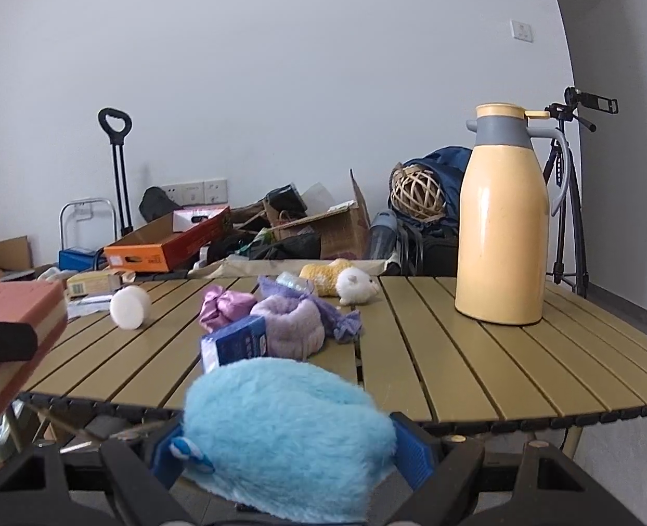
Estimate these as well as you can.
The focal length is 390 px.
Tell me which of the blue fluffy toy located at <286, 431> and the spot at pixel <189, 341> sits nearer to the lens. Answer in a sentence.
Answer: Looking at the blue fluffy toy located at <286, 431> and the spot at pixel <189, 341>, the camera sits closer to the blue fluffy toy located at <286, 431>.
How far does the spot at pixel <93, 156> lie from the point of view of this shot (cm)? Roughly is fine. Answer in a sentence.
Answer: The distance between the lens and the spot at pixel <93, 156> is 136 cm.
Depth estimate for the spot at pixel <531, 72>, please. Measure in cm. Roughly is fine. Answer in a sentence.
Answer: The distance from the camera to the spot at pixel <531, 72> is 126 cm.
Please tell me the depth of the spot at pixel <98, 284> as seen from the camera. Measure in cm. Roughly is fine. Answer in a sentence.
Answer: The spot at pixel <98, 284> is at a depth of 75 cm.
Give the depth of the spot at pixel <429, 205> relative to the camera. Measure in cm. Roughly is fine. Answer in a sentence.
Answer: The spot at pixel <429, 205> sits 120 cm from the camera.
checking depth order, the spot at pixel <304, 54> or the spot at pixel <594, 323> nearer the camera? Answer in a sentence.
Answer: Of the spot at pixel <594, 323> and the spot at pixel <304, 54>, the one nearer the lens is the spot at pixel <594, 323>.
